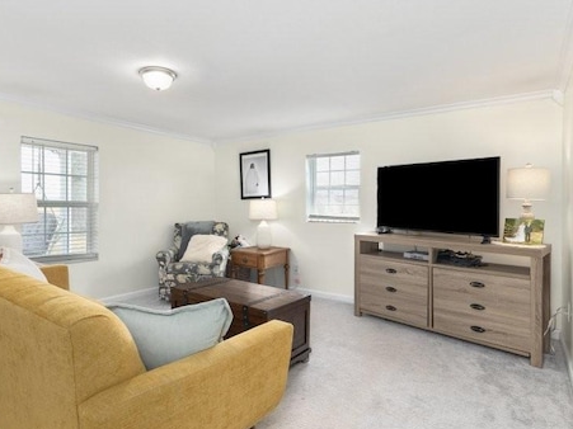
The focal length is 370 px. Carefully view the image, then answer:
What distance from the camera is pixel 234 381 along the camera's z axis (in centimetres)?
149

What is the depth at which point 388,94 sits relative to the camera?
11.3ft

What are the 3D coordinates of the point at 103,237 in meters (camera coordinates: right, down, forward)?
(-2.12, 0.27, 4.09)

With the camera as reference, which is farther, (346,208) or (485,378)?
(346,208)

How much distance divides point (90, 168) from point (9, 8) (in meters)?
2.42

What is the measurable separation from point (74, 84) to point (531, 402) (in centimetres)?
397

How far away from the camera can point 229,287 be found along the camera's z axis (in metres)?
3.10

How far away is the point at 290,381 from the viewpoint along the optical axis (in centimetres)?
249

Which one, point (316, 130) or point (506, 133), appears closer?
point (506, 133)

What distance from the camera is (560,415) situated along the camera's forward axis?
2.26 metres

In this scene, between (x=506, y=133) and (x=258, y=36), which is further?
(x=506, y=133)

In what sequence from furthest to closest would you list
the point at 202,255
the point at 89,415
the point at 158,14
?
the point at 202,255 → the point at 158,14 → the point at 89,415

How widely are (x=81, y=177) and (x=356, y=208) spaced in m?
3.17

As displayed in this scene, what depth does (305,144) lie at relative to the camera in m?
4.80

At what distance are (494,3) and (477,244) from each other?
1.85 metres

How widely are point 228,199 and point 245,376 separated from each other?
13.5 ft

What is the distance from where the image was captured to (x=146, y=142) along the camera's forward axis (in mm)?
4582

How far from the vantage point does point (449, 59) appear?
2.66 meters

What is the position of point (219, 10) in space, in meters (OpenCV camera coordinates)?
(-0.36, -1.08, 1.92)

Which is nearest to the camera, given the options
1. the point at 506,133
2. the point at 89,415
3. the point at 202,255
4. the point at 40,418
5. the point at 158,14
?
the point at 89,415

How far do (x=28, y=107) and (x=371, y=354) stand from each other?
387 cm

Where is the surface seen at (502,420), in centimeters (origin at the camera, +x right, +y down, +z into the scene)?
(117, 113, 218)

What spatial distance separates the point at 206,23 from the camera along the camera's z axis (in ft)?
6.69
